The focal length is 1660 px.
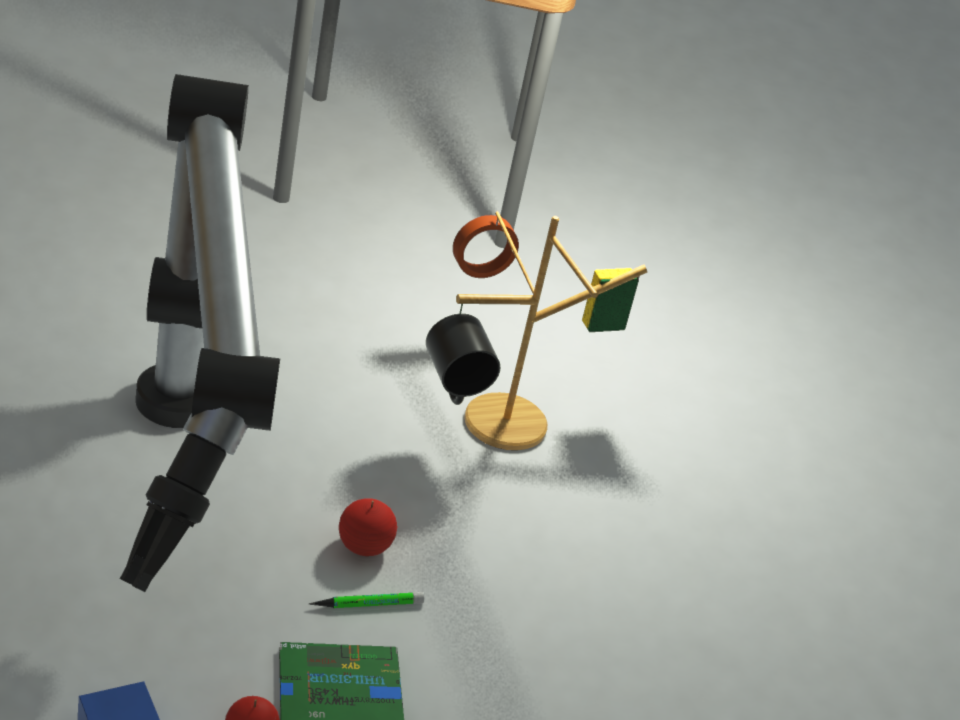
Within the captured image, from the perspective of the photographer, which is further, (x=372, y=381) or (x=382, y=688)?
(x=372, y=381)

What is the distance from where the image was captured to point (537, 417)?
2.411 m

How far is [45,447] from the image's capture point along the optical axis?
2190mm

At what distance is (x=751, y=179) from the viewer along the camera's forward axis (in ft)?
10.330

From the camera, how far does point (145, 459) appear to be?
2206mm

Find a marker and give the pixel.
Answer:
(372, 600)

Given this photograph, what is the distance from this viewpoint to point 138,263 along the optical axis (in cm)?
256.5

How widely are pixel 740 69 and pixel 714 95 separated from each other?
0.537ft

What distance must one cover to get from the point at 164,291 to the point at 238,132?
0.231 m

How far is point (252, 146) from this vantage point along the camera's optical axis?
291.1 cm

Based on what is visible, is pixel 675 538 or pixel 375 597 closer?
pixel 375 597

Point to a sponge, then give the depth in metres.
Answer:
(609, 303), 2.327 metres

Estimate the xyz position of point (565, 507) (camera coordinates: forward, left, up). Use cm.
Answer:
(228.3, -11.8, -20.3)

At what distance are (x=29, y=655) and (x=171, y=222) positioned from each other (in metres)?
0.588

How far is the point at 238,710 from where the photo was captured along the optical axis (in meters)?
1.827

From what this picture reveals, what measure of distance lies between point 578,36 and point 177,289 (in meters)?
1.609

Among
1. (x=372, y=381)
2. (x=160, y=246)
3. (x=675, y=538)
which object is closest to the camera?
(x=675, y=538)

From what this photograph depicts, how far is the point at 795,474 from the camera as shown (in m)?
2.437

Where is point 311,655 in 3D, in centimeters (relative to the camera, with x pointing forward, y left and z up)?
(196.7, 20.0, -35.1)
